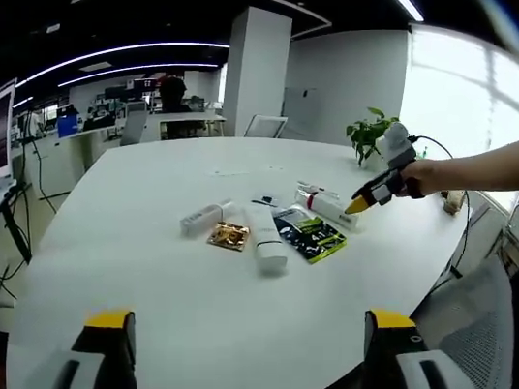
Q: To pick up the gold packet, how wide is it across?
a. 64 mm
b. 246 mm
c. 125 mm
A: a.
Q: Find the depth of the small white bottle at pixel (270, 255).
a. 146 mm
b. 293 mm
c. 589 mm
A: b.
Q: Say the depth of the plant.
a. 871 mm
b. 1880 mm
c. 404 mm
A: a.
